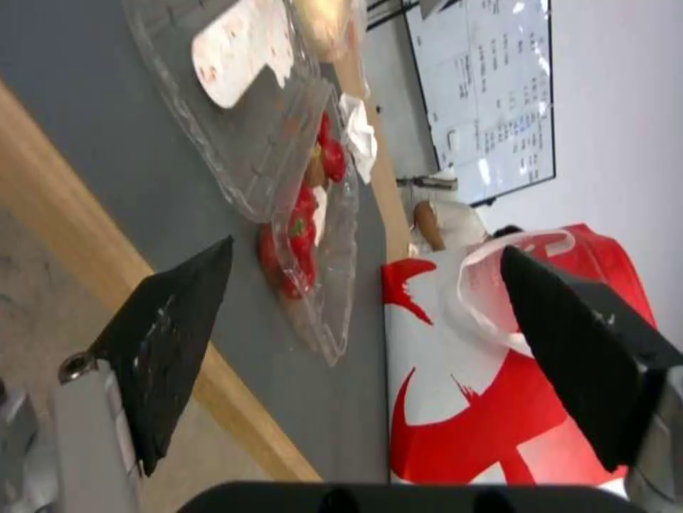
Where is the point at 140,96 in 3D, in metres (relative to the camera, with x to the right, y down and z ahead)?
(-0.092, -0.056, 0.158)

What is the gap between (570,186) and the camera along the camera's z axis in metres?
2.986

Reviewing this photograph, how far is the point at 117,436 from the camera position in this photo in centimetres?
6.3

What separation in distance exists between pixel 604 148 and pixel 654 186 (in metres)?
0.525

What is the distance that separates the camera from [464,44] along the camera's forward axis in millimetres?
2679

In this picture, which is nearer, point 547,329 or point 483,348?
point 547,329

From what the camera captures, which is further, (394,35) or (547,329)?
(394,35)

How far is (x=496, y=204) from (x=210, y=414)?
3.417 metres

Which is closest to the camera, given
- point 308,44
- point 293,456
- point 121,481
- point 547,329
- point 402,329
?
point 121,481

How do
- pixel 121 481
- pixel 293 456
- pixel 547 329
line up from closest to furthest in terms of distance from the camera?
pixel 121 481 < pixel 547 329 < pixel 293 456

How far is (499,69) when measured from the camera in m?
2.690

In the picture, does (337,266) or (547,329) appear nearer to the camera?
(547,329)

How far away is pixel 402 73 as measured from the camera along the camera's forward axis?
301.2 centimetres

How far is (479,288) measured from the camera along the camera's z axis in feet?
1.356

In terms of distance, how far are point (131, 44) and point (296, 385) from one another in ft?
0.590

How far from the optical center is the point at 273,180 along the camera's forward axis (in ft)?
0.787

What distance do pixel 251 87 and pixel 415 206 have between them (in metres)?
2.095

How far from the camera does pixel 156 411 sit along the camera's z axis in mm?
79

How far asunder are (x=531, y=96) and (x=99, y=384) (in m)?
3.273

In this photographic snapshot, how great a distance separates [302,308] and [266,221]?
5.8cm

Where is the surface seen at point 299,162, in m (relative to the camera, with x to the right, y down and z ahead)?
(-0.029, -0.053, 0.250)

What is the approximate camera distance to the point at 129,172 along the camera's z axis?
0.479 feet

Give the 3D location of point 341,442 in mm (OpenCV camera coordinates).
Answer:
(1, 121, 304)
